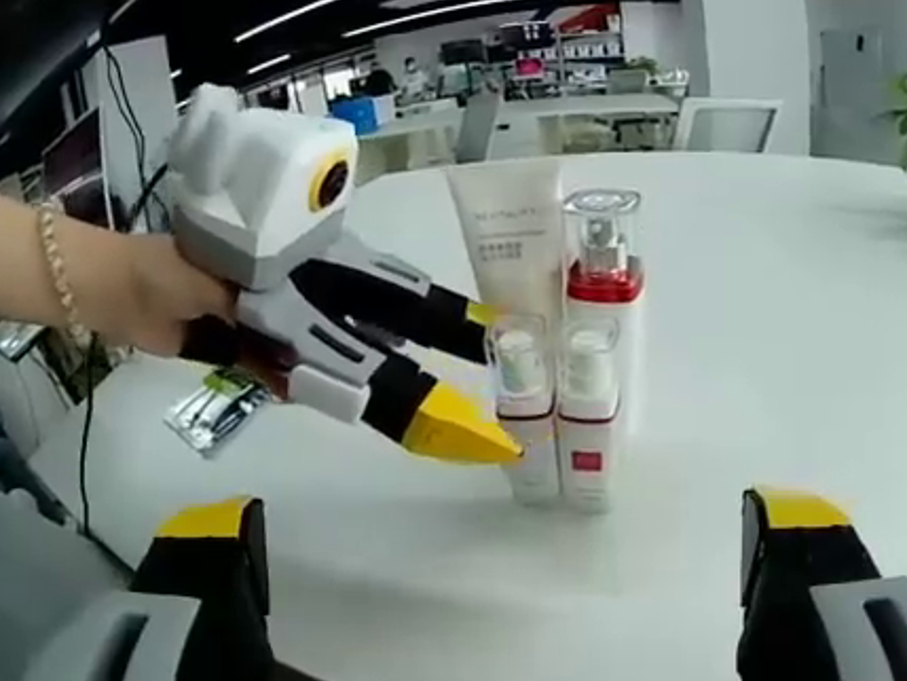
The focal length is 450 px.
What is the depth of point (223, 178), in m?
0.14
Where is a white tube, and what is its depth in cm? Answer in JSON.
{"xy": [510, 197], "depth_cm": 22.3}
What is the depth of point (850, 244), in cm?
48.4
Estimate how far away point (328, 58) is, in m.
4.88
